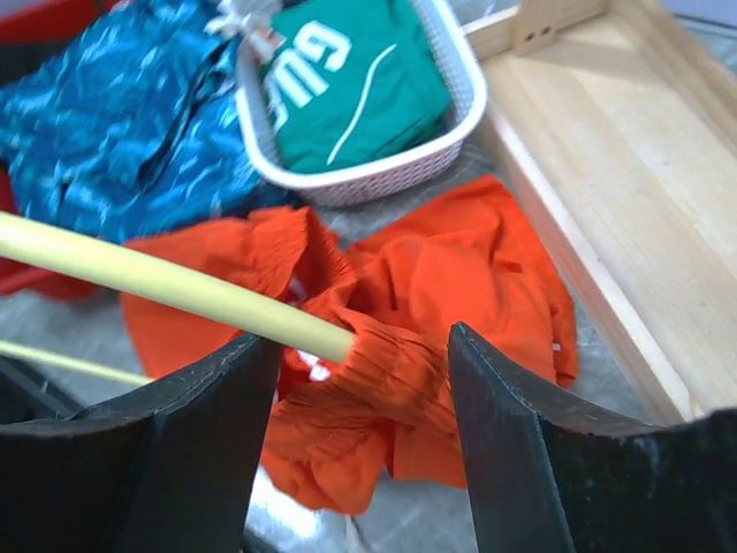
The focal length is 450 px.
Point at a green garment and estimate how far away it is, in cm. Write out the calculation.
Position in the image: (357, 91)
Edge pixels: (268, 96), (433, 61)
Span in pixels = √((433 - 268)² + (96 - 61)²) = 169 px
True span ≈ 19.1 cm
Depth = focal length · true span / span in pixels = 450 · 19.1 / 169 = 50.9 cm
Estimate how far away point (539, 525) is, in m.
0.067
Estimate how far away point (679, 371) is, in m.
0.387
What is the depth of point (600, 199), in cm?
46.1
